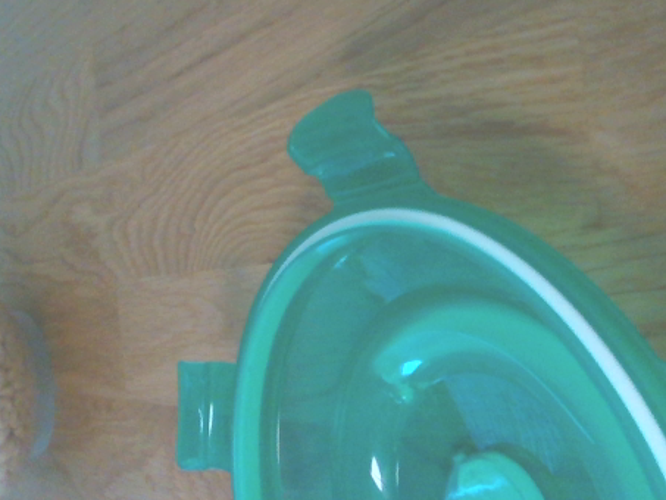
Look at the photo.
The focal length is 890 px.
Query: Estimate the distance that separates pixel [457, 340] and pixel [288, 93]. Answer in metres. Reply in plain English.
Result: It's about 0.104 m.
Query: So how far away from us is pixel [315, 191] in this picture in metres? Reply in plain English.
Result: It's about 0.272 m away.
Query: Does pixel [457, 340] or pixel [69, 72] sit farther from the camera? Reply in plain English.
Result: Pixel [69, 72] is the more distant one.
Query: At what distance from the camera does pixel [288, 93] appear in metres? Reply in plain English.
Result: Roughly 0.278 m from the viewpoint.
Query: How far is pixel [69, 72] located from pixel [234, 355] in metres? Reply in plain English.
Result: I'd say 0.164 m.
Query: Please tell me the depth of pixel [234, 355] as seen from the camera. Answer in metres. Reply in plain English.
Result: Close to 0.316 m.
Query: what's the real distance pixel [593, 175] to pixel [315, 191]
Answer in metres. Reply in plain English.
Result: Estimated: 0.100 m.
Query: Would you say pixel [482, 469] lies more than 0.1 m from where the camera is?
Result: yes
